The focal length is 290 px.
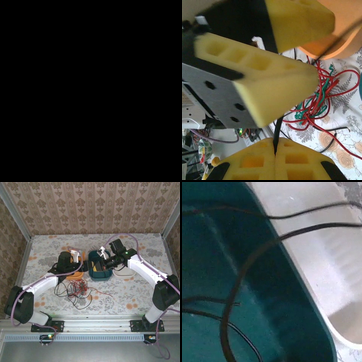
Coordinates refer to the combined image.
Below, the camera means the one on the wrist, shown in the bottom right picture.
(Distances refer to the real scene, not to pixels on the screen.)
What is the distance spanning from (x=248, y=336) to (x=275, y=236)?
0.102 m

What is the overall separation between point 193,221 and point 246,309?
4.20 inches

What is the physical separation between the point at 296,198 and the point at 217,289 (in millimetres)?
205

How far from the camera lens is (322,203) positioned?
41.1 cm

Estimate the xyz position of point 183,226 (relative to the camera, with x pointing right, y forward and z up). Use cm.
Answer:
(-8.7, 30.5, 4.5)

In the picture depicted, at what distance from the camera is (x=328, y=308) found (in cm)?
38.0

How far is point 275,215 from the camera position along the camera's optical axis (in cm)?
40.1

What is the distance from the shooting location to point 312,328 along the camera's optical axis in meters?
0.275

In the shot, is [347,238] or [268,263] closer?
[268,263]

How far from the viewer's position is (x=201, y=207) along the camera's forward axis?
31.9 cm

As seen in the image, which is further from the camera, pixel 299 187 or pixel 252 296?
pixel 299 187

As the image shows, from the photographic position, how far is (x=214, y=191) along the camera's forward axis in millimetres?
304

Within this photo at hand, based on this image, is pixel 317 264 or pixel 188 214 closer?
pixel 188 214

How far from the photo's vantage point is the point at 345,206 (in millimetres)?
395

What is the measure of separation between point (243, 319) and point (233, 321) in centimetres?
1.2

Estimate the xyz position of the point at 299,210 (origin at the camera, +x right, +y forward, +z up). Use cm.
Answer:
(4.2, 43.1, 9.0)

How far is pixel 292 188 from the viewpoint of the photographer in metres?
0.422
